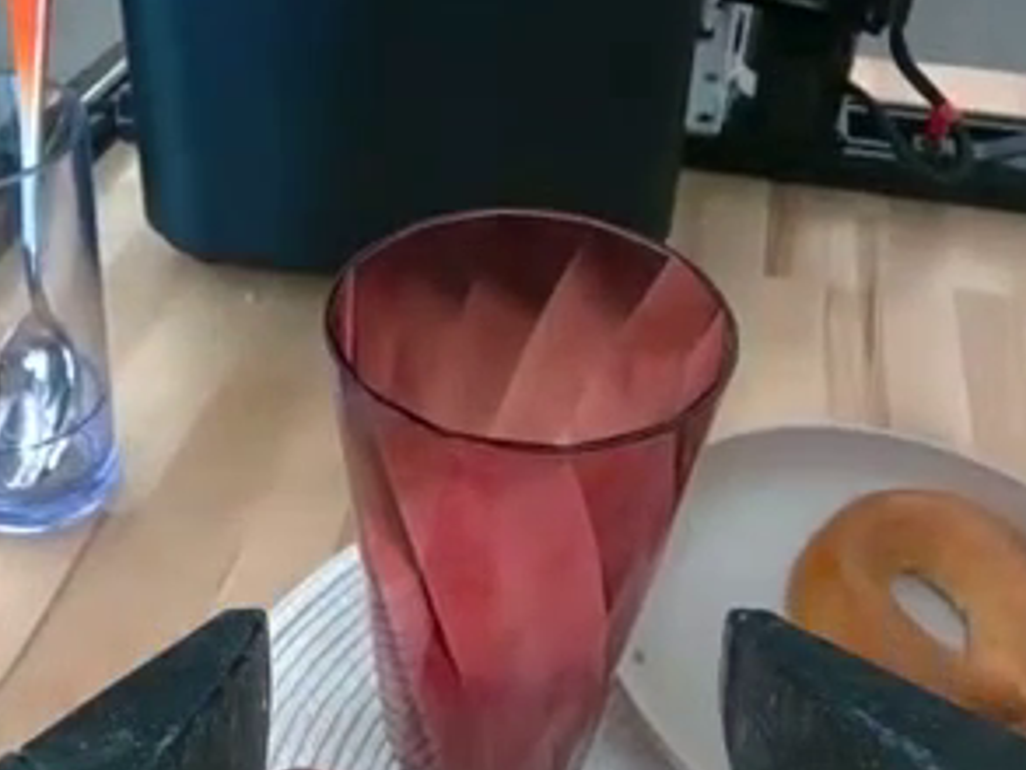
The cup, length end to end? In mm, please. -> 145 millimeters
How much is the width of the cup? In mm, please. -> 77 millimeters
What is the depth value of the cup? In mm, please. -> 231 millimeters
